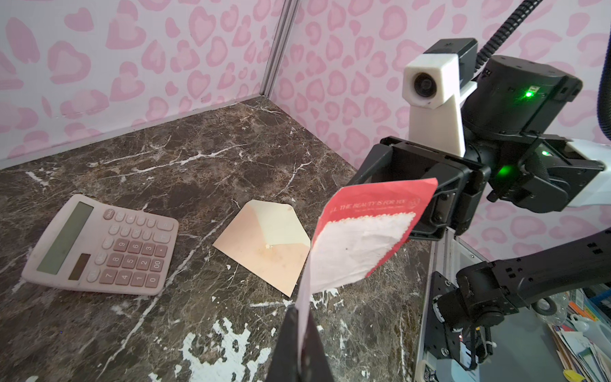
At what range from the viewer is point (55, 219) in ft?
0.934

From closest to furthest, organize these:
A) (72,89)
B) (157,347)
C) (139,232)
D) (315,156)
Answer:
(157,347), (139,232), (72,89), (315,156)

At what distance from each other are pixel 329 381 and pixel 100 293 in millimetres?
374

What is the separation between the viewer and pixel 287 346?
0.234 ft

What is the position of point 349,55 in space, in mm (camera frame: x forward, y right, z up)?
(688, 131, 379)

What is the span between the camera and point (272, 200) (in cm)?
52.5

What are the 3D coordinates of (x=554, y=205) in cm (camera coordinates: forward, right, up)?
(24.8, 25.8, -1.4)

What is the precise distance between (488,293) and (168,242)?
1.802 ft

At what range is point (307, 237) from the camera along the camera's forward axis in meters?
0.500

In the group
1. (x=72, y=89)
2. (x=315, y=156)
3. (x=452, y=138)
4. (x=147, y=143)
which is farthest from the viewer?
(x=315, y=156)

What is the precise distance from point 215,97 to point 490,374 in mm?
904

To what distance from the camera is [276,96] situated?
2.826 feet

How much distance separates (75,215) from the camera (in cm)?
30.7

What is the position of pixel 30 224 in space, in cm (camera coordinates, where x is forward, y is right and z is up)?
(30.7, -38.8, -4.4)

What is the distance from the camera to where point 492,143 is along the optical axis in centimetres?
23.9

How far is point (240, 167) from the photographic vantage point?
1.784 feet

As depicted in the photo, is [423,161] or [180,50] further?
[180,50]

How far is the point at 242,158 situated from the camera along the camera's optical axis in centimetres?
56.8

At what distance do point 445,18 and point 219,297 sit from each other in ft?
2.448

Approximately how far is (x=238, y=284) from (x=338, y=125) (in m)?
0.595

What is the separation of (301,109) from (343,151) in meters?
0.210

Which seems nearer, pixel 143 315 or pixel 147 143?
pixel 143 315

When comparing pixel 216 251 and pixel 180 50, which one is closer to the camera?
pixel 216 251
